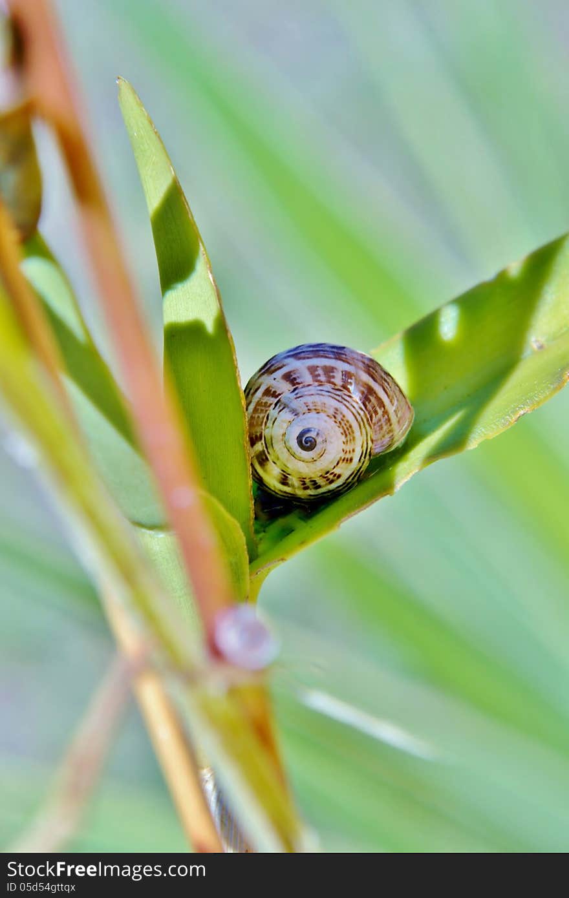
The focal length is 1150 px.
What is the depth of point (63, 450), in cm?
5.6
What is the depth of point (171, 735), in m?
0.077
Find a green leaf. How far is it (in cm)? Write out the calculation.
Location: (194, 327)
Opposite edges: (126, 83), (251, 553)
Size in the image = sqrt((251 - 126)^2 + (553 - 83)^2) = 486 px
Actual size: about 3.9 cm
Distance from the camera = focal length * actual size / size in the image = 1150 * 3.9 / 486 = 9.2 cm
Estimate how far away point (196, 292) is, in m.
0.090
